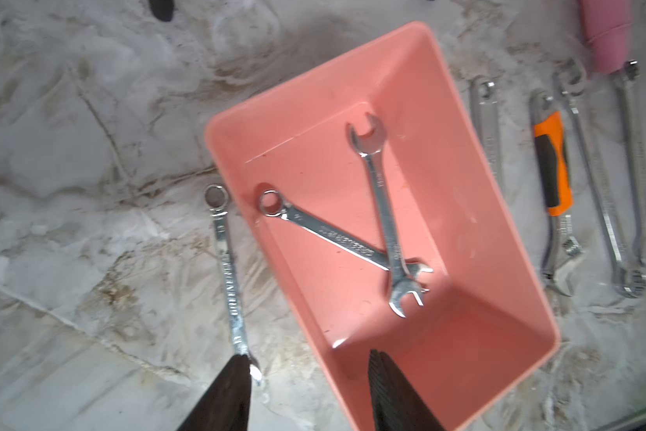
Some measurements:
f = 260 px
1. How far left or right of the fingertips is the salmon-pink plastic storage box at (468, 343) (cm)? Just the number. Count left as positive.
-13.2
2. i need the depth for the chrome open-end wrench at (215, 195)
In cm, please. Just the number.
21.9
3. Up or down, and how much, to bring the fingers in line with the chrome open-end wrench at (215, 195) in the wrist camera picture (cm)? Just the number. Use signs: + is up.
+0.4
